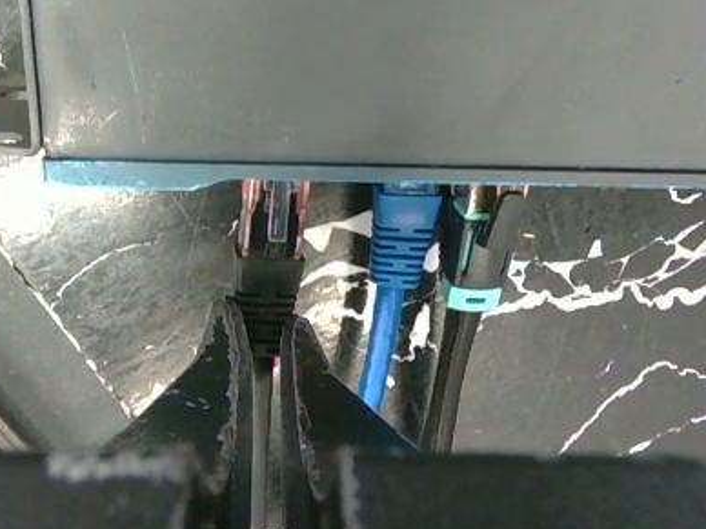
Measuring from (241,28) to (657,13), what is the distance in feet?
0.218

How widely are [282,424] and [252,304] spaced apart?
0.050 meters

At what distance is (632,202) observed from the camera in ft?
0.594

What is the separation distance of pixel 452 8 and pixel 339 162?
3.0cm

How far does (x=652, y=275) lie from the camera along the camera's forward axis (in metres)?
0.191

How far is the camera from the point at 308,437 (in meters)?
0.084

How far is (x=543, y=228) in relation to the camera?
7.09 inches

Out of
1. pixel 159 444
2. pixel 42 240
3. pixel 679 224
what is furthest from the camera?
pixel 679 224

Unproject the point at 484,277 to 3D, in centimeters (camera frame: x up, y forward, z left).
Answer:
(-0.2, 14.8, -2.6)

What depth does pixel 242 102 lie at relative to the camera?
0.367ft

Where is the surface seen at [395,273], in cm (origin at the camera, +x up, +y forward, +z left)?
(-0.2, 15.6, -0.9)

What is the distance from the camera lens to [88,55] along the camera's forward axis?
0.343 feet

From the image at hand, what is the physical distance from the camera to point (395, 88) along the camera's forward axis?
115 millimetres

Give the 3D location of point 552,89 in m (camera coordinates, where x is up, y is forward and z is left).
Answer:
(0.029, 0.120, -0.032)

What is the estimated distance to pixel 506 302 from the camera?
18.8 cm

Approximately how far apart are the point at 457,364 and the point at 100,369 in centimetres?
8.8

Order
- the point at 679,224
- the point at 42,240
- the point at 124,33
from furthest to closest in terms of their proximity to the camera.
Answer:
the point at 679,224 → the point at 42,240 → the point at 124,33

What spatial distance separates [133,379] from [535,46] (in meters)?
0.125

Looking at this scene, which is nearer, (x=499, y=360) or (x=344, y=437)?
(x=344, y=437)

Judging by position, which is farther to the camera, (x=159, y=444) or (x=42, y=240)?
(x=42, y=240)

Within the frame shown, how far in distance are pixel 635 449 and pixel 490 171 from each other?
13.0 centimetres

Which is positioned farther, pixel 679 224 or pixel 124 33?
pixel 679 224

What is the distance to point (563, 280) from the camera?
0.188 metres
